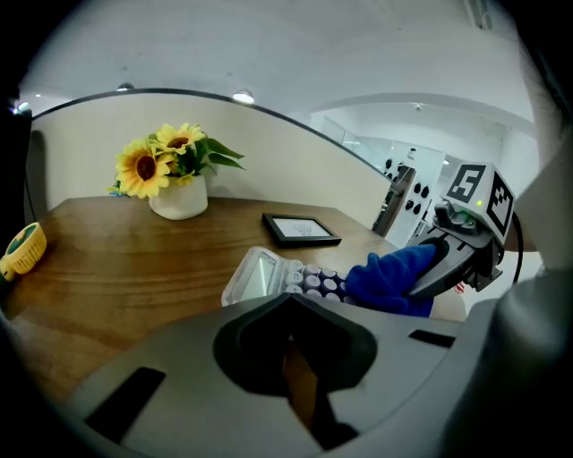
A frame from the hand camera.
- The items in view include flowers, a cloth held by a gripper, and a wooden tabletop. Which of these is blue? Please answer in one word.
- Cloth
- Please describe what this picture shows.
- A wide-angle view shows a wooden table with yellow sunflowers in a white pot, a black frame, and a clear plastic container, while a gripper at the right holds a blue cloth.
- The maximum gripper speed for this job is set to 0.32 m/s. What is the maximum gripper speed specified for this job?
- The maximum gripper speed is 0.32 m/s.
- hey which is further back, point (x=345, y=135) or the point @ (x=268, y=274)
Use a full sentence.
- Ranking point (x=345, y=135) and the point @ (x=268, y=274) by depth, the farther comes out as point (x=345, y=135).
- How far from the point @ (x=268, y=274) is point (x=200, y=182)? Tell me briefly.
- The estimated distance from the point @ (x=268, y=274) to point (x=200, y=182) is 223mm.
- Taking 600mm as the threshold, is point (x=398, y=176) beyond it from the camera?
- yes
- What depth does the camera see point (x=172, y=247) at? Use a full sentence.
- Relative to the camera, point (x=172, y=247) sits at a depth of 154mm.
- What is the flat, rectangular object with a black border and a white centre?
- It is a black frame holding a white panel.
